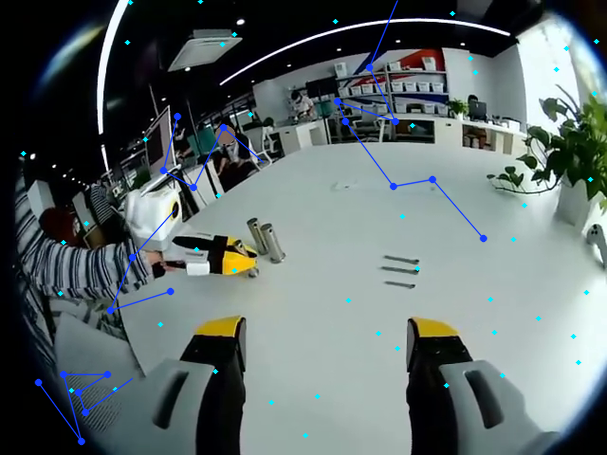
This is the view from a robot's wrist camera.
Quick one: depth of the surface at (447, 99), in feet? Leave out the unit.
10.4

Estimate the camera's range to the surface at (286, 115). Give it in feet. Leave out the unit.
17.2

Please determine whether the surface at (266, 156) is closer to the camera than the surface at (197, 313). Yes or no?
no

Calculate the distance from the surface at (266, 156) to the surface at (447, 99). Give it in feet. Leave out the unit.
14.3

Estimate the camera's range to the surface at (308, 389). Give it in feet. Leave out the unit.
0.5

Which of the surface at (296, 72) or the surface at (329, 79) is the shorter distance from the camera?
surface at (329, 79)

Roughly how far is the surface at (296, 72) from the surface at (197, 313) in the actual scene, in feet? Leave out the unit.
20.9

